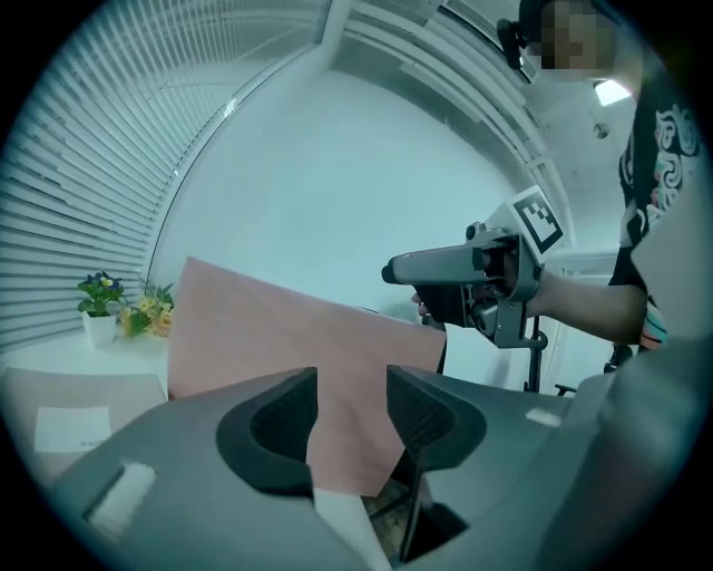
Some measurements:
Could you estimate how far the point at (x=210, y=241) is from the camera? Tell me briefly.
Looks like 0.584 m.

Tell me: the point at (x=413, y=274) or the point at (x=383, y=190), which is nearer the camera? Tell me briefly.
Looks like the point at (x=413, y=274).

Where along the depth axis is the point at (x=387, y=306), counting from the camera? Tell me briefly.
It's roughly 0.857 m from the lens.

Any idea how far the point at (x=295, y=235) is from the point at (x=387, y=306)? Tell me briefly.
Just about 0.564 m.

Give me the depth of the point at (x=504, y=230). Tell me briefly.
Roughly 0.115 m from the viewpoint.

